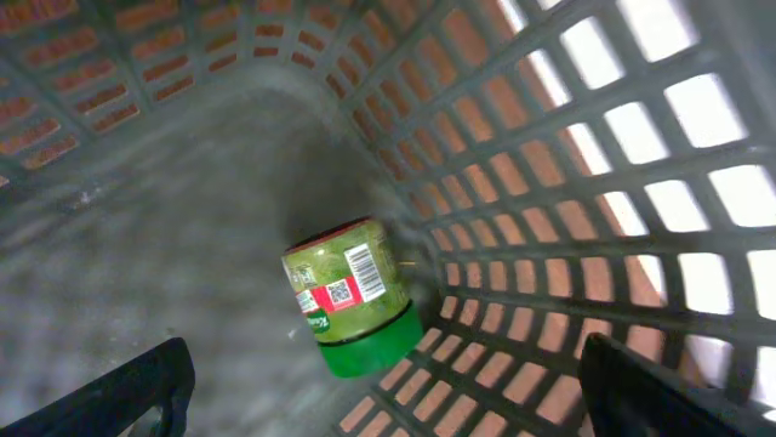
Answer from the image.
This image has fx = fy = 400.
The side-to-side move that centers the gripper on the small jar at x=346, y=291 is 0.02 meters left.
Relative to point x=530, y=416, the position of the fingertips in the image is higher.
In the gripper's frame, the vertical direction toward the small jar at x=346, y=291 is down.
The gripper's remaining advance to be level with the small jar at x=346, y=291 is 0.11 meters.
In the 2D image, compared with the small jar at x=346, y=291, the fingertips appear lower.
